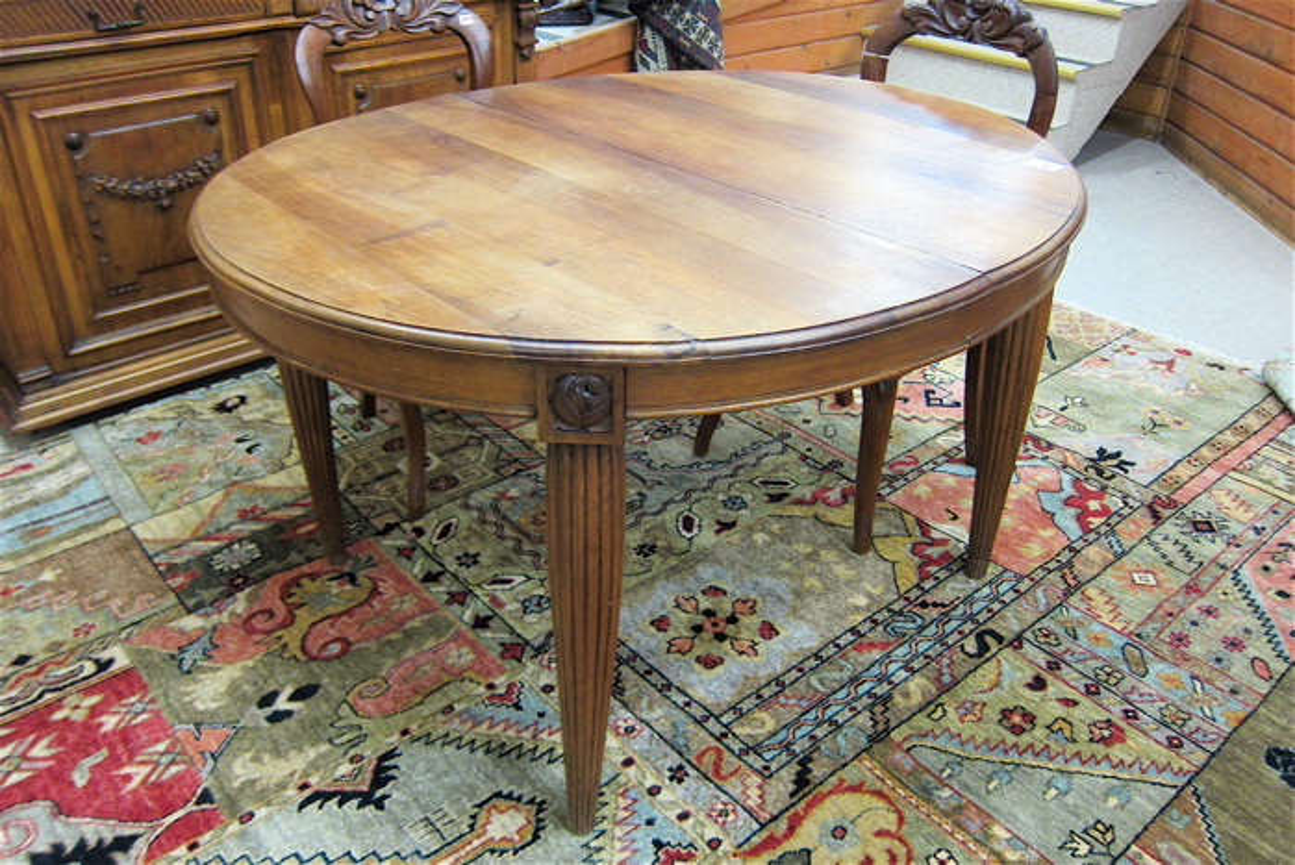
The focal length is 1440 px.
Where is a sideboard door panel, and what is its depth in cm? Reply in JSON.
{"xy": [134, 197], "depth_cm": 266.6}
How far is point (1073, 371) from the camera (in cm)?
307.4
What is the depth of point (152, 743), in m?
1.990
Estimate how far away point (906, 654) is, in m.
2.181
